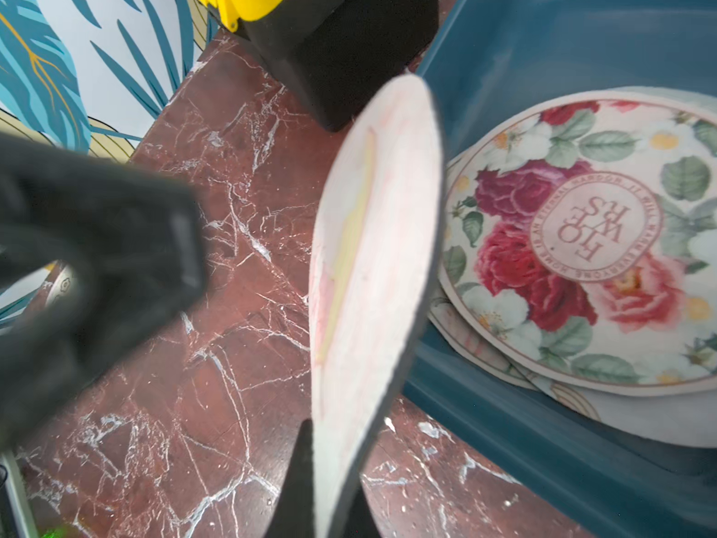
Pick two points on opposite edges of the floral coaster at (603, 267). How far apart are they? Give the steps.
Physical size ≈ 17.7 cm
Edge pixels: (602, 91), (602, 389)
Size in pixels = 389 - 91 = 298 px
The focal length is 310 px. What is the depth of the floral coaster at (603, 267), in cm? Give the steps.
Distance from the camera = focal length × physical size / size in pixels = 310 × 17.7 / 298 = 18.4 cm
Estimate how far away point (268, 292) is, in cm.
28.7
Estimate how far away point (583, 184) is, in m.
0.192
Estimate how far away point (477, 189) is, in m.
0.223
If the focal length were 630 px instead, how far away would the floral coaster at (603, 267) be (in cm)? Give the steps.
Distance from the camera = focal length × physical size / size in pixels = 630 × 17.7 / 298 = 37.4 cm
